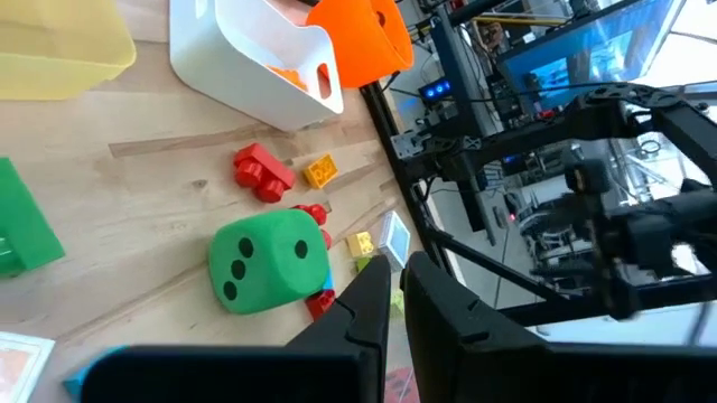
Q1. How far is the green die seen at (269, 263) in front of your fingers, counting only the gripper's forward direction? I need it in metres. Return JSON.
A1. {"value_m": 0.158}

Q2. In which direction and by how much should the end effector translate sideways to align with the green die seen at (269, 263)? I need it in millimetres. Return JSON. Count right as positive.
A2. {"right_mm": -84}

